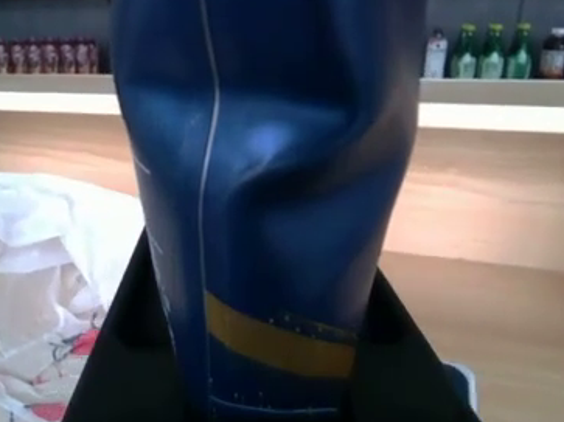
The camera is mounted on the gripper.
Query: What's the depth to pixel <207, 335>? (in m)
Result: about 0.062 metres
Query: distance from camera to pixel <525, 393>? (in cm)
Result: about 37.6 centimetres
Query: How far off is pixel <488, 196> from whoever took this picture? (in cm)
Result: about 51.6 centimetres
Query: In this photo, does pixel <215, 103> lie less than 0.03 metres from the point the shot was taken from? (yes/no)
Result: no
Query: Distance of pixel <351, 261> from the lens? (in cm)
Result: about 6.0 centimetres
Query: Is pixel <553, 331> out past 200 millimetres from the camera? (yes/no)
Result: yes
